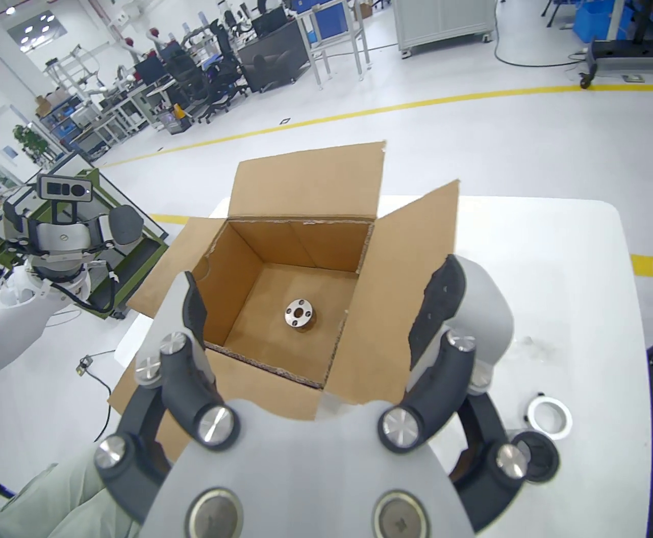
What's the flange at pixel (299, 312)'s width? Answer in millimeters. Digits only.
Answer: 56
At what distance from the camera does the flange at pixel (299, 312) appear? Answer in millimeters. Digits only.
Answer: 471
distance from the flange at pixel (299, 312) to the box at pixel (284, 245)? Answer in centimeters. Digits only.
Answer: 14
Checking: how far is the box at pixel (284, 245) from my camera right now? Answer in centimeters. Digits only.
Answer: 50
